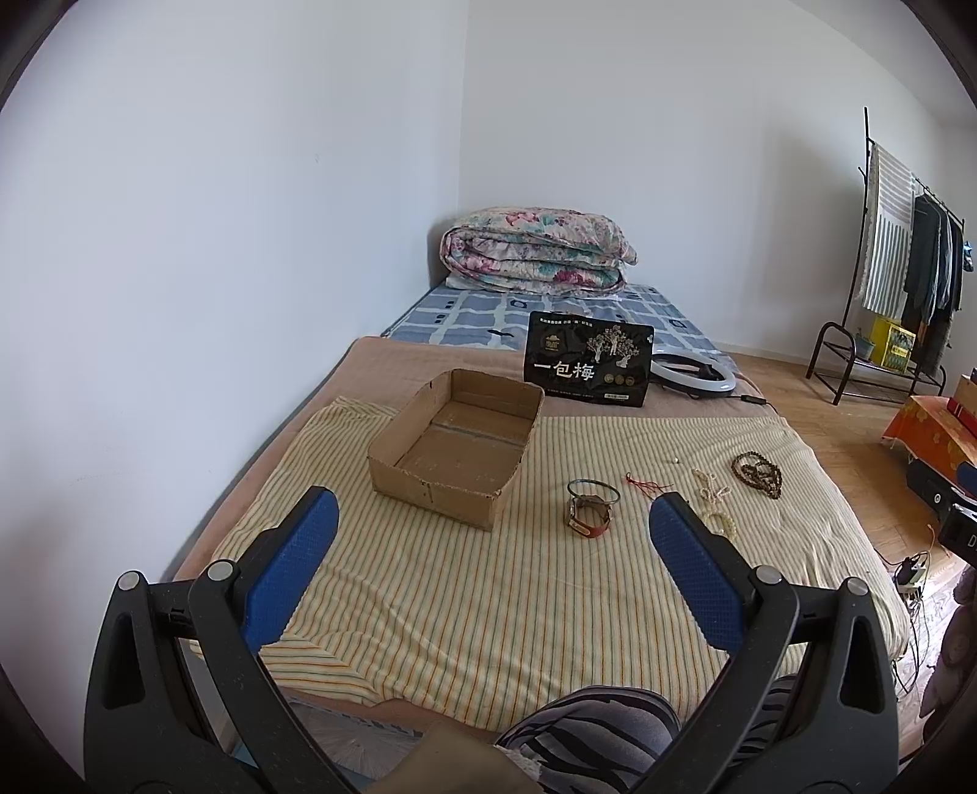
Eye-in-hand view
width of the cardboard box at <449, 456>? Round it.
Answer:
~19cm
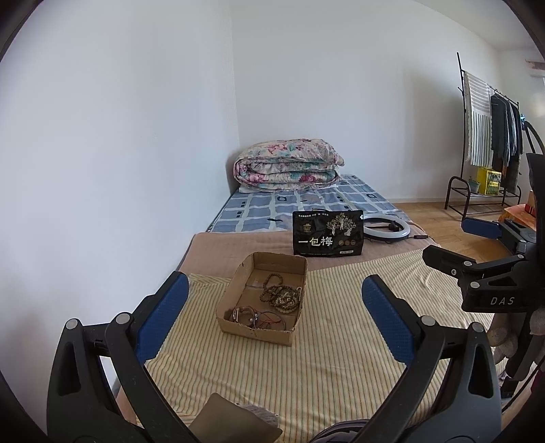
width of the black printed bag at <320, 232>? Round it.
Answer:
~15cm
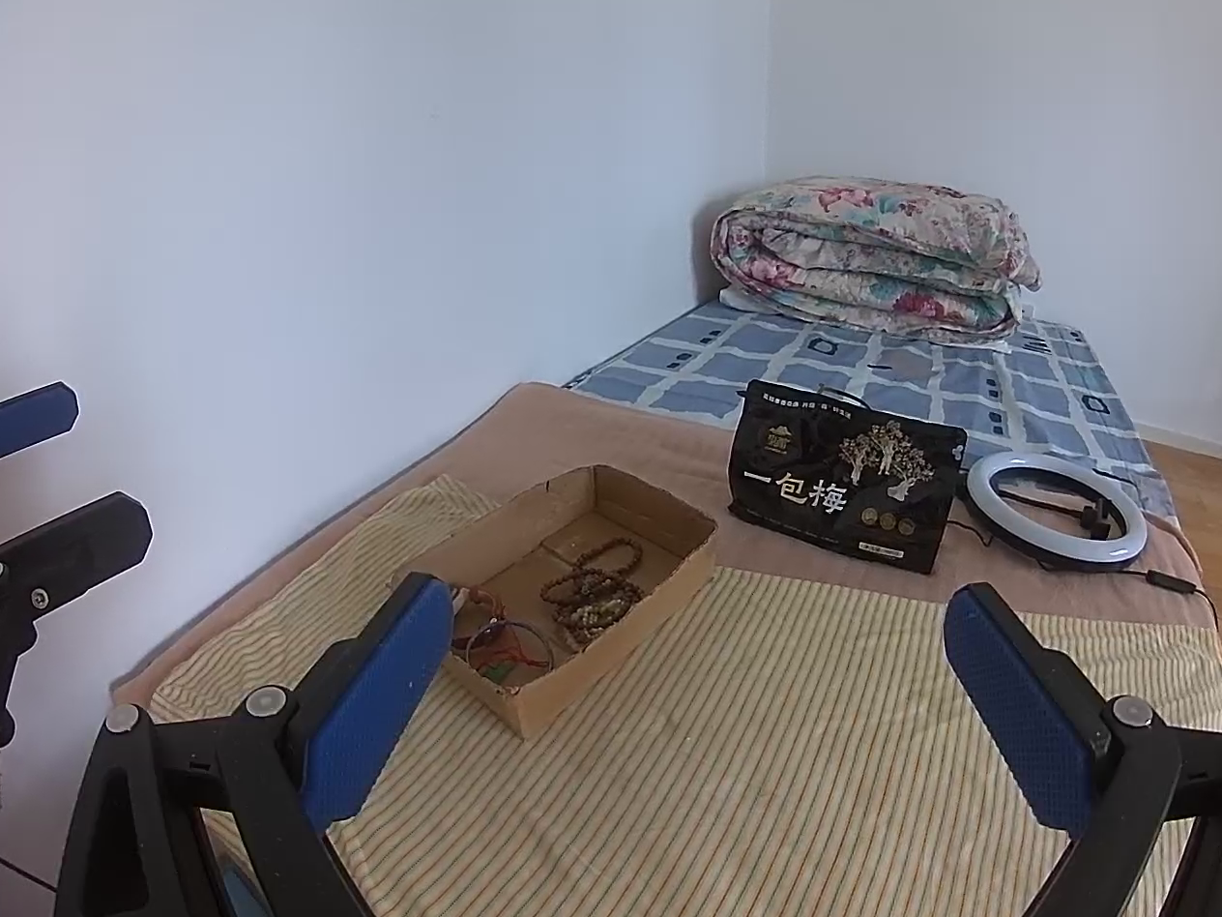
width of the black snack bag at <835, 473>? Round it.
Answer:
~15cm
